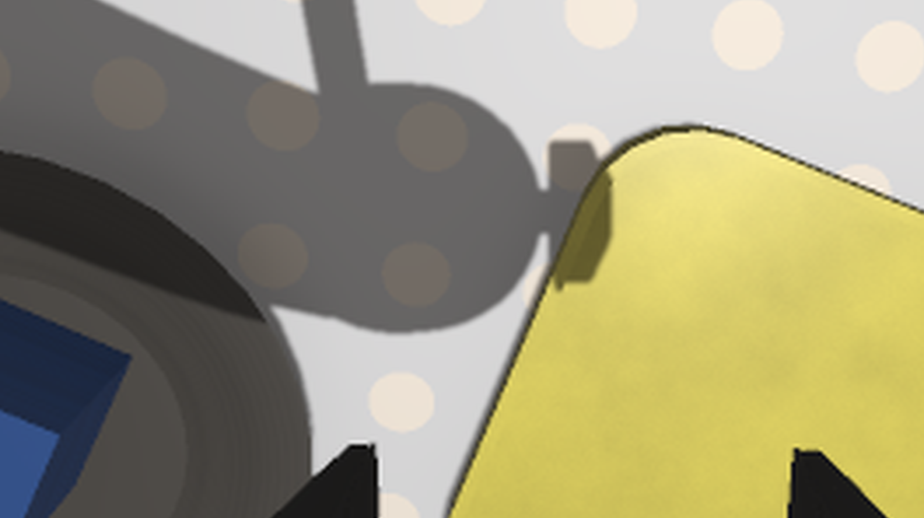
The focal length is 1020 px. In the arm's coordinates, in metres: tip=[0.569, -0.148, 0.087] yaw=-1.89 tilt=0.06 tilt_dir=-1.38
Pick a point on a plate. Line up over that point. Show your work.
Plate: at (141, 477)
Spot straight below the gripper: (563, 218)
Offset right in the picture ~ -0.143 m
Offset up in the picture ~ -0.092 m
Picture right, in the arm's axes = (cos(yaw), sin(yaw)) = (cos(-1.89), sin(-1.89)) = (-0.314, -0.949)
Picture up, in the arm's axes = (-sin(yaw), cos(yaw)) = (0.949, -0.314)
Move = offset right * picture right + offset up * picture up = -0.143 * (-0.314, -0.949) + (-0.092) * (0.949, -0.314) = (-0.042, 0.165) m
New position = tip + move = (0.569, -0.148) + (-0.042, 0.165) = (0.527, 0.017) m
Distance to move = sqrt((-0.042)**2 + 0.165**2) = 0.170 m
Lined up already (within 0.02 m)? 0.170 >= 0.02, so no
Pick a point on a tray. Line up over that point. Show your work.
Tray: at (841, 351)
Spot straight below the gripper: (563, 218)
Offset right in the picture ~ 0.096 m
Offset up in the picture ~ -0.046 m
Picture right, in the arm's axes = (cos(yaw), sin(yaw)) = (cos(-1.89), sin(-1.89)) = (-0.314, -0.949)
Picture up, in the arm's axes = (-sin(yaw), cos(yaw)) = (0.949, -0.314)
Move = offset right * picture right + offset up * picture up = 0.096 * (-0.314, -0.949) + (-0.046) * (0.949, -0.314) = (-0.074, -0.077) m
New position = tip + move = (0.569, -0.148) + (-0.074, -0.077) = (0.495, -0.225) m
Distance to move = sqrt((-0.074)**2 + (-0.077)**2) = 0.107 m
Lined up already (within 0.02 m)? 0.107 >= 0.02, so no
